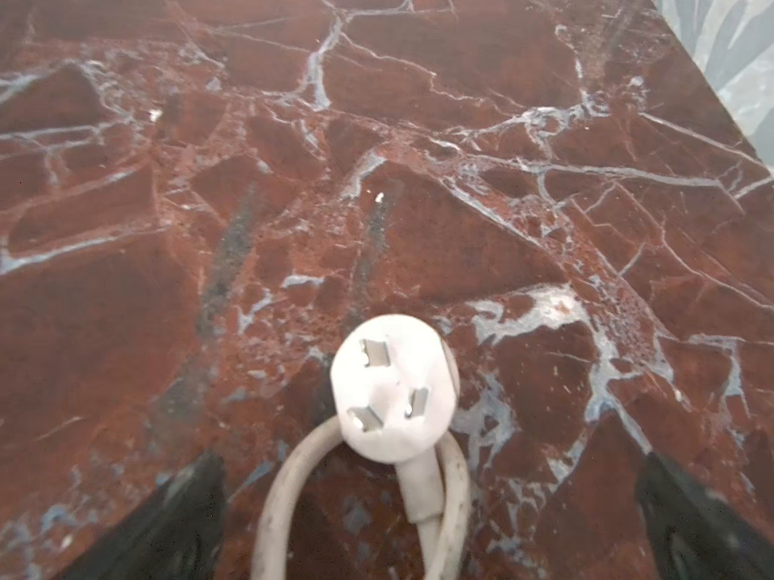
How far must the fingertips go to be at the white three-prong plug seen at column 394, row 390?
approx 0.9 in
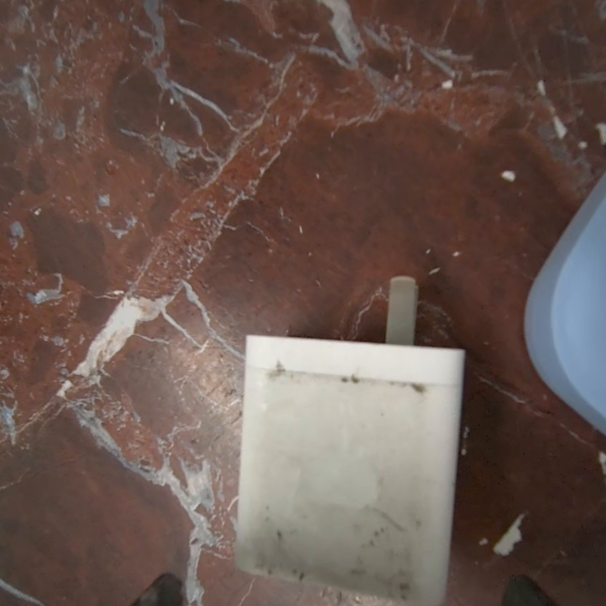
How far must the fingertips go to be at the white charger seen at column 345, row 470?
approx 1.0 in
